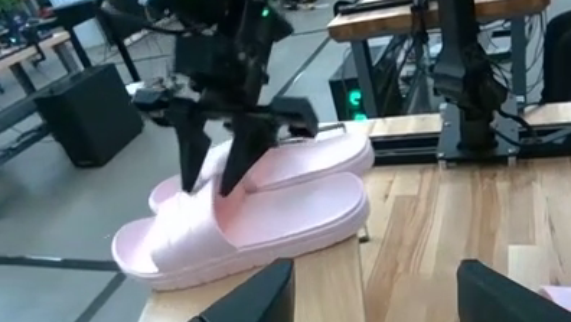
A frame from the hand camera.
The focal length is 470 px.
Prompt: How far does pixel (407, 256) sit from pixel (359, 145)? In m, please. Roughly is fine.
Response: 0.2 metres

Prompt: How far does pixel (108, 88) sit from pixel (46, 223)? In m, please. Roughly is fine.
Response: 1.2 metres

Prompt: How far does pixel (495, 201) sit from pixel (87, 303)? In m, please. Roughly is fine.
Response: 2.0 metres

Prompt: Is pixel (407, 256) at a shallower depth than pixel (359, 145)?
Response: no

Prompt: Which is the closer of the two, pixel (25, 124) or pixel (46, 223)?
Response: pixel (46, 223)

